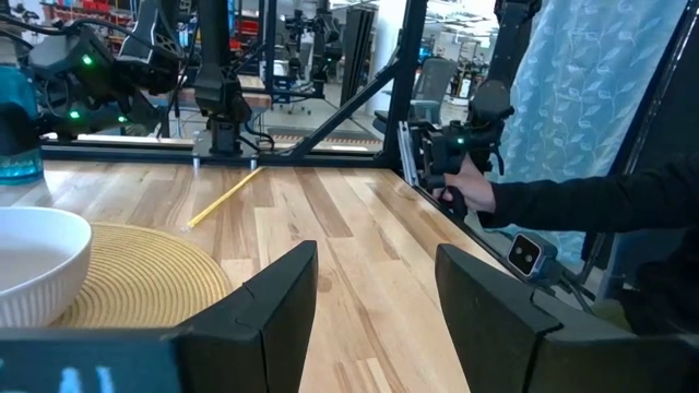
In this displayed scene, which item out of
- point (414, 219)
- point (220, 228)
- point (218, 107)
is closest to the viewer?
point (220, 228)

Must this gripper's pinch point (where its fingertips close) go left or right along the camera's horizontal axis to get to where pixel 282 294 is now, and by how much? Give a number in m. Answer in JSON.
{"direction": "left", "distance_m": 0.024}

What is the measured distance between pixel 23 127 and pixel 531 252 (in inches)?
25.61

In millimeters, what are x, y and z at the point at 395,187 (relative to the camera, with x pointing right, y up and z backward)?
(85, 26, -687)

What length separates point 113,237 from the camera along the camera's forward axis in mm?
420

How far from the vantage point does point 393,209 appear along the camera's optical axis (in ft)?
1.94

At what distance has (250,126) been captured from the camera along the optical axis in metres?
0.76

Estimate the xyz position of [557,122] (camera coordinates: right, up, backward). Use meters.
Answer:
(1.018, 0.385, -1.740)

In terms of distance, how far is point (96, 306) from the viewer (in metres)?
0.32

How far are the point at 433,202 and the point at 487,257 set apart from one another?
17.7cm

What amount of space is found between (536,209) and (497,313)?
1.733 feet

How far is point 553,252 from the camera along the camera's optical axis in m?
0.42

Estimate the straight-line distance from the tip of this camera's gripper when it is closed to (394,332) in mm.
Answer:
247

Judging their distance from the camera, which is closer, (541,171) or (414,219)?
(414,219)

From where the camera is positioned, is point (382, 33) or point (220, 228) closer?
point (220, 228)

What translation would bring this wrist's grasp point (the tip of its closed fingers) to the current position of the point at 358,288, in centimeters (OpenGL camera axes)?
(-0.3, -7.7, -27.6)

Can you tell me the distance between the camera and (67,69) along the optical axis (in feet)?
1.34

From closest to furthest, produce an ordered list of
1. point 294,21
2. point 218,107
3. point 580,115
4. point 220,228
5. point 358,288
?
point 358,288
point 220,228
point 218,107
point 580,115
point 294,21

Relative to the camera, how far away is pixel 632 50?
4.760 feet

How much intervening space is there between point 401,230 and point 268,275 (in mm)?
454

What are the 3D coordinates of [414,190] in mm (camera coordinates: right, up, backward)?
(119, 19, -678)

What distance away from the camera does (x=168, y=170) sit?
2.084 feet

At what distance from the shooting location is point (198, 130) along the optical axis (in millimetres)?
733

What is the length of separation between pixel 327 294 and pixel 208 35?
1.617 feet

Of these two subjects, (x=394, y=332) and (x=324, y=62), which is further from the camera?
(x=324, y=62)

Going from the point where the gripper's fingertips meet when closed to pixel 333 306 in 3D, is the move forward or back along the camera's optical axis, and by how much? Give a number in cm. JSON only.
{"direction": "forward", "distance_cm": 24.6}

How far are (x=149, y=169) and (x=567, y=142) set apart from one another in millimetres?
1822
